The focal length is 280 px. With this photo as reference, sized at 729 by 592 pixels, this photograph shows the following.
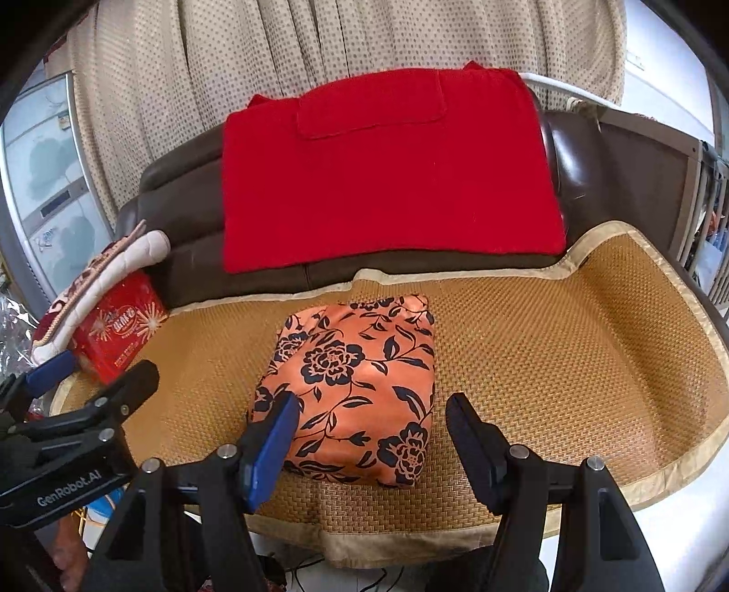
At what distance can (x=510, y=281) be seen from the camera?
0.570 meters

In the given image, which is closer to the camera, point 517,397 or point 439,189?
point 517,397

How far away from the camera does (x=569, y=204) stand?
60.0 cm

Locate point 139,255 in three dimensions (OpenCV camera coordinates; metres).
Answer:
(-0.618, -0.171, 0.551)

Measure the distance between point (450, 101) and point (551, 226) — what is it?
424mm

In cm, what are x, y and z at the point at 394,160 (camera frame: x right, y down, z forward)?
(6.6, -38.3, 59.9)

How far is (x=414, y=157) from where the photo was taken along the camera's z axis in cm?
59.1

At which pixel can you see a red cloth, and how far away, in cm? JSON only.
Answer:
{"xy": [387, 169], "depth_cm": 60.4}

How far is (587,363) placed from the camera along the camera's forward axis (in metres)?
0.372

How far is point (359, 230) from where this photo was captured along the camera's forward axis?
63.7 centimetres

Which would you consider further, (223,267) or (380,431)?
(223,267)

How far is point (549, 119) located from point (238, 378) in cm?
113.6

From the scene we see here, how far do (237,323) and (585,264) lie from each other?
875 millimetres

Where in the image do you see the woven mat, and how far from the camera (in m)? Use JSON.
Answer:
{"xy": [546, 346], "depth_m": 0.414}

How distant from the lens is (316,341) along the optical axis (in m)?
0.361

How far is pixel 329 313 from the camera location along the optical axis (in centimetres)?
40.6

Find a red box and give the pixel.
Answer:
(118, 333)

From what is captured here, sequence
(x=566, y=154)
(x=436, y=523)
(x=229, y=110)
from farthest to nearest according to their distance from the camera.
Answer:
(x=229, y=110)
(x=566, y=154)
(x=436, y=523)

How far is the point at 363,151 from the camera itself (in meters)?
0.603

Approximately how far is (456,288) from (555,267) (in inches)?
12.04
